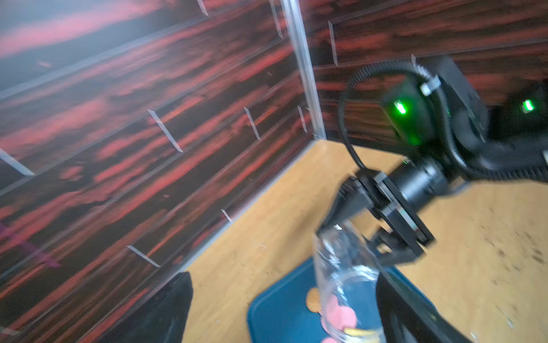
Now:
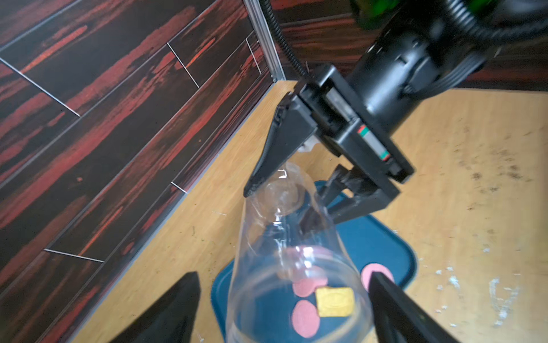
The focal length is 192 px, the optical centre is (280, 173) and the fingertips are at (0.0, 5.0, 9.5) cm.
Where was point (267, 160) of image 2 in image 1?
[335, 216]
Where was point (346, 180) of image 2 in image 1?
[386, 239]
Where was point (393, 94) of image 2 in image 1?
[421, 191]
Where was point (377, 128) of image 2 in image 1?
[409, 209]
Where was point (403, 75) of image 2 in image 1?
[427, 182]
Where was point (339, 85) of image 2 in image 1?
[386, 181]
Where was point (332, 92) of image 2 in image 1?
[382, 185]
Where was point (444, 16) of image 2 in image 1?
[448, 155]
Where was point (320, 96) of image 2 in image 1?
[374, 184]
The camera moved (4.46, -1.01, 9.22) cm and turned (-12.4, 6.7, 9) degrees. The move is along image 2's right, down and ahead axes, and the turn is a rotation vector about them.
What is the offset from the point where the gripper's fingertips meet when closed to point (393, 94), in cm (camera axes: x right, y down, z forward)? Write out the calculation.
Match in image 1: (421, 191)
Lens distortion: small, but non-square pixels can throw off triangulation
Depth by eye ≈ 12.3 cm
Right of the camera ≈ 7.2 cm
Down from the camera ≈ -4.7 cm
From the fingertips = (right, down, depth) - fingertips = (7.2, -4.7, 12.3) - (0.0, 5.0, 9.5) = (7.2, -9.7, 2.8) cm
Between the fingers? no
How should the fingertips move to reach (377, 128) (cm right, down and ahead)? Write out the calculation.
Match in image 1: (409, 209)
Lens distortion: small, but non-square pixels can throw off triangulation
Depth by eye ≈ 11.7 cm
Right of the camera = (x - centre x) · depth / focal length = (377 - 280) · 11.7 / 192 = 5.9 cm
Down from the camera = (y - centre y) · depth / focal length = (128 - 173) · 11.7 / 192 = -2.7 cm
From the fingertips = (right, down, depth) - fingertips = (5.9, -2.7, 11.7) - (0.0, 5.0, 9.5) = (5.9, -7.7, 2.2) cm
Between the fingers? no
